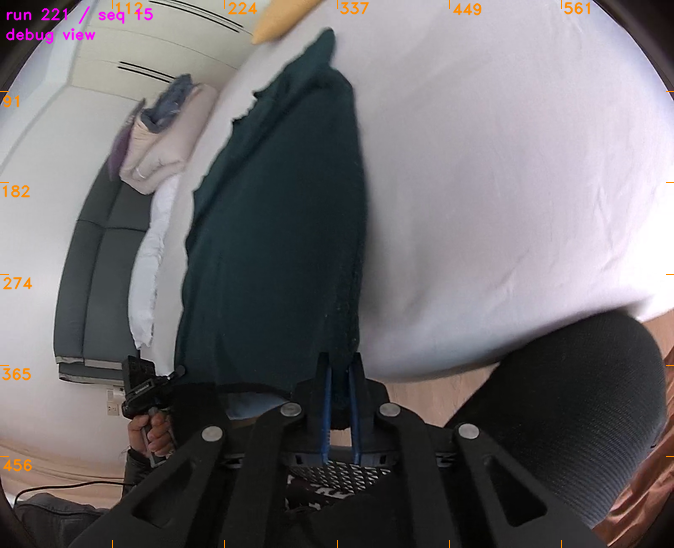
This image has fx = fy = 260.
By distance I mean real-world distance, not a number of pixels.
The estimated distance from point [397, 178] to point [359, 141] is 6 cm.
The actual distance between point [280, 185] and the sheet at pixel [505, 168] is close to 21 cm.
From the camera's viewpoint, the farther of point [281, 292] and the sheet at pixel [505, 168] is point [281, 292].
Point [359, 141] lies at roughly 18 cm from the camera.
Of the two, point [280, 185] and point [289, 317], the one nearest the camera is point [289, 317].
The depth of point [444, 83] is 12 cm.
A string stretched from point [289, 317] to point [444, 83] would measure 22 cm.
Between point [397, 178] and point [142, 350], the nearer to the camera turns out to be point [397, 178].
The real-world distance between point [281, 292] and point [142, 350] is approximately 137 cm.
